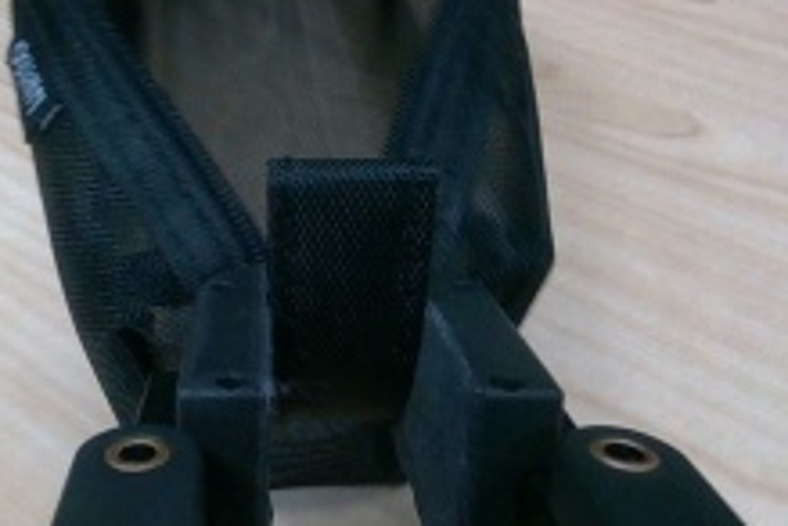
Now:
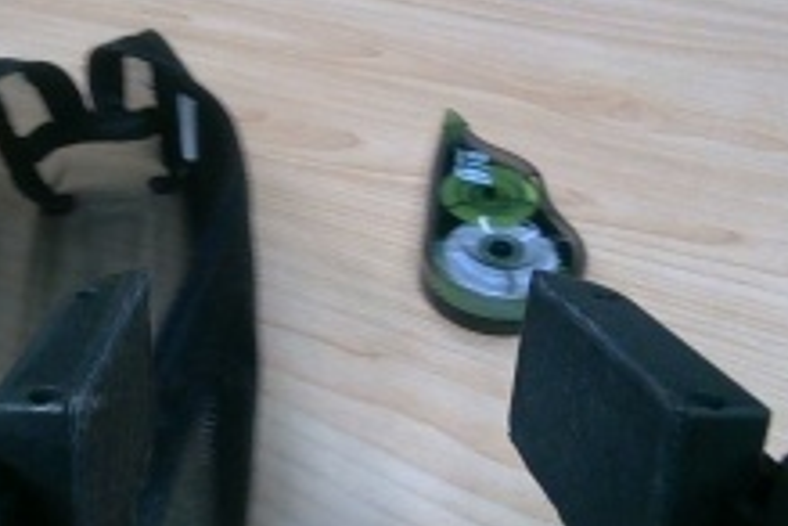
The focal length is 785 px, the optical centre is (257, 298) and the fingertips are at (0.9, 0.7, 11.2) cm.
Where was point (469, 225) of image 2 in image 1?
out of view
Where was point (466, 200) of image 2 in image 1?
out of view
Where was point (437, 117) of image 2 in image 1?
out of view
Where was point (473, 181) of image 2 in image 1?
out of view
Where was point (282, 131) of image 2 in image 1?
[584, 98]
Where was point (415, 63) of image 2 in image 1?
[770, 20]
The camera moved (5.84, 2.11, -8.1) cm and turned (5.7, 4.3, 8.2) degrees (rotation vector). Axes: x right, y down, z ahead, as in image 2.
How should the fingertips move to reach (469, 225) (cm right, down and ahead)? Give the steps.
Match in image 1: out of view, so can't triangulate
Depth ≈ 24.6 cm
Right of the camera = (x - centre x) × depth / focal length = (469 - 257) × 24.6 / 785 = 6.6 cm
Down from the camera = (y - centre y) × depth / focal length = (225 - 298) × 24.6 / 785 = -2.3 cm
Offset = (right, down, depth) - fingertips = (6.6, -2.3, 24.6) - (0.9, 0.7, 11.2) = (5.7, -3.0, 13.4) cm
Would the fingertips close on that exact spot? no
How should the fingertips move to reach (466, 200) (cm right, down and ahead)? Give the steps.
Match in image 1: out of view, so can't triangulate
Depth ≈ 25.4 cm
Right of the camera = (x - centre x) × depth / focal length = (466 - 257) × 25.4 / 785 = 6.8 cm
Down from the camera = (y - centre y) × depth / focal length = (200 - 298) × 25.4 / 785 = -3.2 cm
Offset = (right, down, depth) - fingertips = (6.8, -3.2, 25.4) - (0.9, 0.7, 11.2) = (5.9, -3.9, 14.2) cm
Would the fingertips close on that exact spot? no
